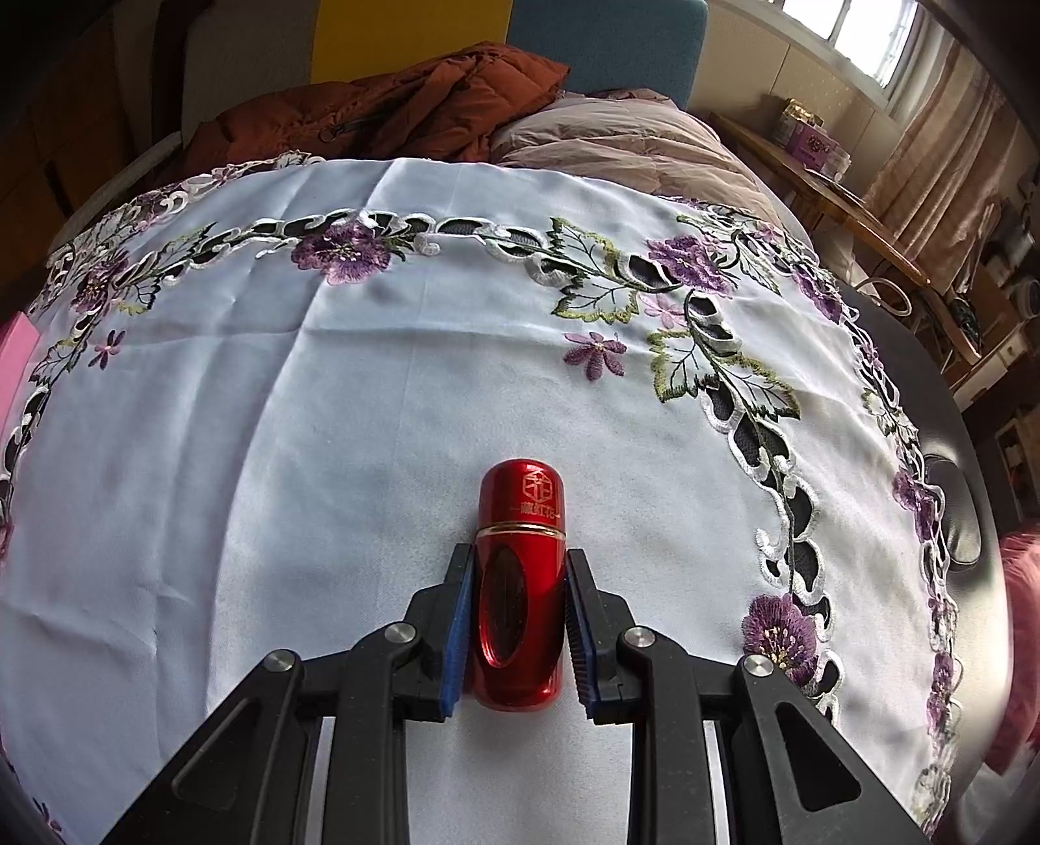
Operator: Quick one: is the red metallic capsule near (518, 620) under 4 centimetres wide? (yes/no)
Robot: Yes
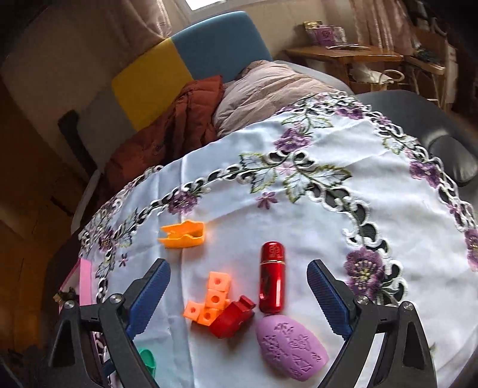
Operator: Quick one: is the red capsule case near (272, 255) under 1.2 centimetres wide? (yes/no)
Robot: No
